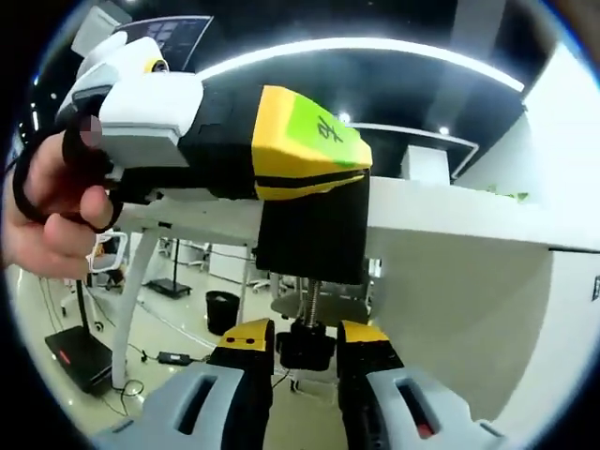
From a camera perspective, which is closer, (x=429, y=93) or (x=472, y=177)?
(x=429, y=93)

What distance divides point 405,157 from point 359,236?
3595mm

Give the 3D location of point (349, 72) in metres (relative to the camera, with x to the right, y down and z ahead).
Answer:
(0.500, -1.920, 1.900)

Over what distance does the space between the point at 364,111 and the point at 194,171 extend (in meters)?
3.150

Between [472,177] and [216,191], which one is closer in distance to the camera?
[216,191]

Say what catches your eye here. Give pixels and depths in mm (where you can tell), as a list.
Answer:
- black clamp fixture (314, 235): 83 mm
- black knob (306, 357): 88 mm
- leg (131, 300)
- black bin (222, 308): 1151 mm
- white desk (450, 212): 74 mm
- threaded screw (310, 298): 99 mm

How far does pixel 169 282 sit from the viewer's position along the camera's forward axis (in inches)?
66.63

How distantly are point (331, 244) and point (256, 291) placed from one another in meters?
2.624

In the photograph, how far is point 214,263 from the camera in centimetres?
279.3

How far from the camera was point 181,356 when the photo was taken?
69.4 centimetres

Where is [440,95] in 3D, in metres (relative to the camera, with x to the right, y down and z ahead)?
(1.728, -1.727, 1.754)

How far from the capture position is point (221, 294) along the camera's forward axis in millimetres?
1296

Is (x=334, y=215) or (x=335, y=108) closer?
(x=334, y=215)

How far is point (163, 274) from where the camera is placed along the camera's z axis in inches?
76.06

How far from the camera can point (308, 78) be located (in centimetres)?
210.2

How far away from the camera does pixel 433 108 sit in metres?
2.037

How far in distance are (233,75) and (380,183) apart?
10.198ft

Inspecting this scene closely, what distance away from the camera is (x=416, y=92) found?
188.5cm
